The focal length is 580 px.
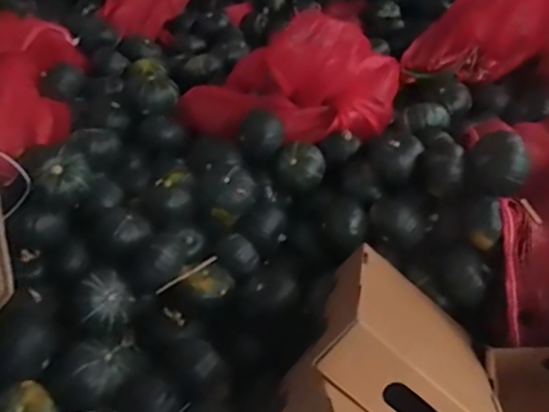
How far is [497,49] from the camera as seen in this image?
3.824 feet

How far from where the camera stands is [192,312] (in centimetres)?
86.7

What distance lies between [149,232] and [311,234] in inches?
10.14

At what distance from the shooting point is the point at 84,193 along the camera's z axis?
3.244 feet

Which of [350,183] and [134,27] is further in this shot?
[134,27]

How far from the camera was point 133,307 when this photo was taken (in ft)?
2.959

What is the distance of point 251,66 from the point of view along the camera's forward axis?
1.173 meters

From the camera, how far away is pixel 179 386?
0.772 m

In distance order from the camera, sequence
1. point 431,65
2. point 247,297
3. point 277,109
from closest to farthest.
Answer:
point 247,297 → point 277,109 → point 431,65

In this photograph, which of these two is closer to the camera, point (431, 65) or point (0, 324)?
point (0, 324)

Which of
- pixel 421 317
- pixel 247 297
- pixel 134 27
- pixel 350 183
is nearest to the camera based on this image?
pixel 421 317

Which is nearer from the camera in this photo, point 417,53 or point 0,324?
point 0,324

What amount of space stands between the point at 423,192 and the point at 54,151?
1.942 ft

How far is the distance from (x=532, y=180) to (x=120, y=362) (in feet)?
2.187

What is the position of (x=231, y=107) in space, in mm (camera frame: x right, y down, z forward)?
(-87, -202, 1204)

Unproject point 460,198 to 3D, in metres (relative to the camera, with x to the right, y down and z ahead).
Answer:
(0.296, -0.012, 0.898)

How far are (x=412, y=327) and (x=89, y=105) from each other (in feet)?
2.823

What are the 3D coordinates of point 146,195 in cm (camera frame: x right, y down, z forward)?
(-20.4, -1.6, 96.0)

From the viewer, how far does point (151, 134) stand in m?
1.144

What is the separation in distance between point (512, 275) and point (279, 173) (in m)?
0.429

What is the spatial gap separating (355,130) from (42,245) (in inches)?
22.44

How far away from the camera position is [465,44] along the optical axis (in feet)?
3.933

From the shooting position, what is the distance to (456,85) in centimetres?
114.4
